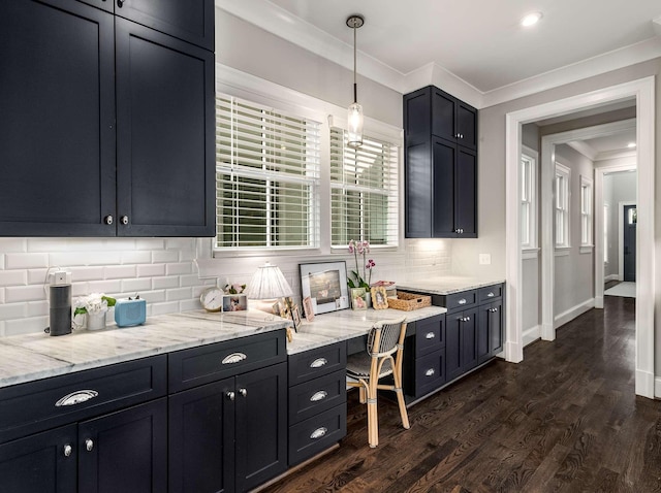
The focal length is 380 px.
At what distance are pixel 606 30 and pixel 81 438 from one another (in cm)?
436

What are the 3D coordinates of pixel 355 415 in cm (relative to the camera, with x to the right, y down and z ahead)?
(20, 133, 297)

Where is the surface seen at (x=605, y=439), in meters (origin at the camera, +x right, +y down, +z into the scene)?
(1.92, 1.35, 2.63)

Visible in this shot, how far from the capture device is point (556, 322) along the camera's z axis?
561 cm

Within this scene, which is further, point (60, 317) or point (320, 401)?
point (320, 401)

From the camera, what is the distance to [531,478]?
2211 mm

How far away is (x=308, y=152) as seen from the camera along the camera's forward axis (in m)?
3.12

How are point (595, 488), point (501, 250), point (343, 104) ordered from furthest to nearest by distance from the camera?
point (501, 250)
point (343, 104)
point (595, 488)

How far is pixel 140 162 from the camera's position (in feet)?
5.99

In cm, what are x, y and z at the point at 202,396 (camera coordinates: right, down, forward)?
(-59, 69, 175)

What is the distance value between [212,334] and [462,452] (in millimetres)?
1827

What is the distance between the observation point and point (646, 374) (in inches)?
132

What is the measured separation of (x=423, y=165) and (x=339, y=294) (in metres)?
1.64

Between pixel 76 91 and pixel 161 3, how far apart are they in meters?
0.66

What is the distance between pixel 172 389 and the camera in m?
1.64

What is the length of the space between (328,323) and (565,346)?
3768mm

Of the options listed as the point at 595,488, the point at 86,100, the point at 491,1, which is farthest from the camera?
the point at 491,1

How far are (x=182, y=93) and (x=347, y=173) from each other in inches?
68.6

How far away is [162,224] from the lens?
1909mm

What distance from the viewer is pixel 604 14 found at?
2861 mm

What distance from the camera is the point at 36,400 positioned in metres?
1.29

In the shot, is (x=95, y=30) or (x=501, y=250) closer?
(x=95, y=30)

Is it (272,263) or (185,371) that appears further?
(272,263)
